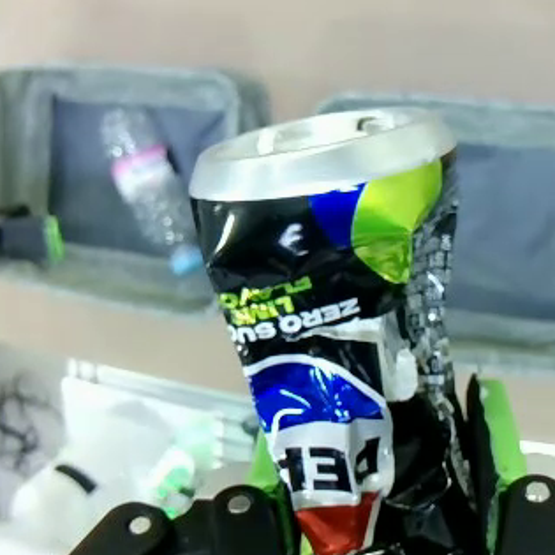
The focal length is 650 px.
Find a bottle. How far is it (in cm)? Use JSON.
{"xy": [148, 182], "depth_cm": 58.9}
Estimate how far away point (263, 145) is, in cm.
10.4
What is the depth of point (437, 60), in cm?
56.4
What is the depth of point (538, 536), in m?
0.091
